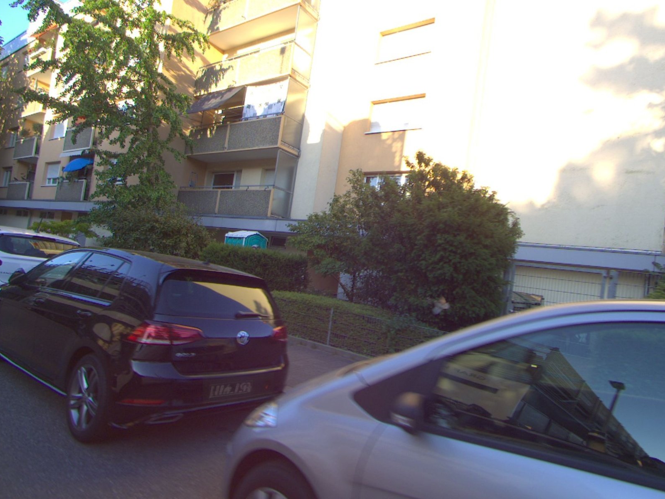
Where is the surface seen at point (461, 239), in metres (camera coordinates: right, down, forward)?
(2.08, -0.15, 6.48)

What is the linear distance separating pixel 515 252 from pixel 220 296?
5575 mm

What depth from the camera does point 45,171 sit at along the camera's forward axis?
26187 millimetres

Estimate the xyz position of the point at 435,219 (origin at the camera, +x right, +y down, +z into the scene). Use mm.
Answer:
(1714, -482, 6745)

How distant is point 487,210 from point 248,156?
12.2m

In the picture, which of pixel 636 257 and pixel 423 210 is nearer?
pixel 423 210

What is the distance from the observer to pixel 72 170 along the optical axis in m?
21.4

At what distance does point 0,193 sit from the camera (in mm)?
31015

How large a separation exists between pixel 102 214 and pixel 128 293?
45.9 feet

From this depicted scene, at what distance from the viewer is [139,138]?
15720 mm

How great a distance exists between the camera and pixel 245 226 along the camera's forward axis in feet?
53.2

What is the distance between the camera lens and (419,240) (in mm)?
6833

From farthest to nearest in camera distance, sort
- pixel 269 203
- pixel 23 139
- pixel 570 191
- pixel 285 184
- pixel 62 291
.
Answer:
pixel 23 139
pixel 285 184
pixel 269 203
pixel 570 191
pixel 62 291

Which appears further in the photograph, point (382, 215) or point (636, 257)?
point (636, 257)

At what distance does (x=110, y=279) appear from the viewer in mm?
3557

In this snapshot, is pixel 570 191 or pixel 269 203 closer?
pixel 570 191

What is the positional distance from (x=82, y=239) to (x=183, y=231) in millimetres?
12629

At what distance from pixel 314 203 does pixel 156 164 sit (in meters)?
7.72

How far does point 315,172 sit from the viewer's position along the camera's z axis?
638 inches

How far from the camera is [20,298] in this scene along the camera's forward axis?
171 inches

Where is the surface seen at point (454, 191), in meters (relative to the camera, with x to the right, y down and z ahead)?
(2.59, -1.18, 8.58)

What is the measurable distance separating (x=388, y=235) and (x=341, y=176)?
877 cm

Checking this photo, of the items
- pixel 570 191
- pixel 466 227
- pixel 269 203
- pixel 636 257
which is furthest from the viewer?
pixel 269 203
